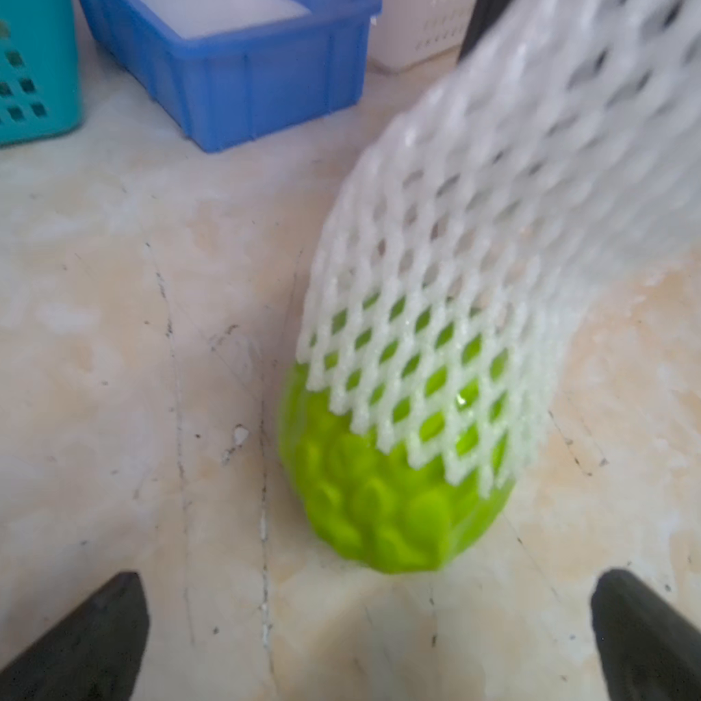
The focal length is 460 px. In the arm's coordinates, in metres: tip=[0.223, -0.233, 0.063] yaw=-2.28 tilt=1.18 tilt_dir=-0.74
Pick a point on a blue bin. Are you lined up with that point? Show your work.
Blue bin: at (249, 82)
Spot straight below the gripper: (354, 645)
Offset right in the picture ≈ -0.065 m
Offset up in the picture ≈ 0.240 m
Picture right, in the arm's axes = (cos(yaw), sin(yaw)) = (cos(-2.28), sin(-2.28)) = (-0.651, -0.759)
Picture up, in the arm's axes = (-sin(yaw), cos(yaw)) = (0.759, -0.651)
Move = offset right × picture right + offset up × picture up = -0.065 × (-0.651, -0.759) + 0.240 × (0.759, -0.651) = (0.224, -0.107) m
Target = tip + move = (0.223, -0.233) + (0.224, -0.107) = (0.447, -0.340) m
Distance to move = √(0.224² + (-0.107)²) = 0.248 m
Lined up (within 0.02 m)? 0.248 ≥ 0.02, so no
